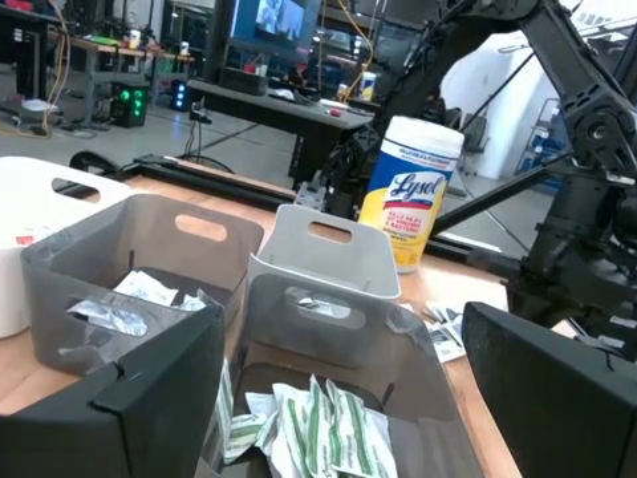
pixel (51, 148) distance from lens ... 303.3 cm.
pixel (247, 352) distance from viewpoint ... 38.1 cm.
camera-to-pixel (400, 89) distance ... 63.6 cm.
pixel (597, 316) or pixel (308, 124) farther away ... Pixel (308, 124).
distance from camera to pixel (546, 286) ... 45.9 cm.
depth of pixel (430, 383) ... 33.1 cm.
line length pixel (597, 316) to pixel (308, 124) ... 103.0 cm.
